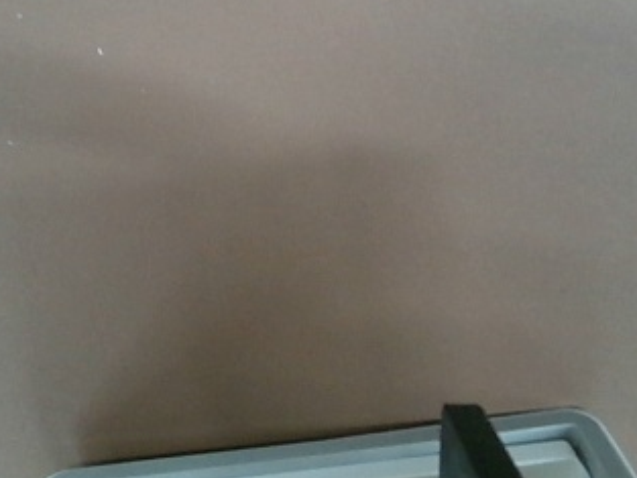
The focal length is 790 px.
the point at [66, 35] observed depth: 314 millimetres
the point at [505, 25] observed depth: 324 millimetres
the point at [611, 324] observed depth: 400 millimetres
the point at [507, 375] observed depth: 412 millimetres
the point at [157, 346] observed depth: 392 millimetres
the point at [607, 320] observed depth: 399 millimetres
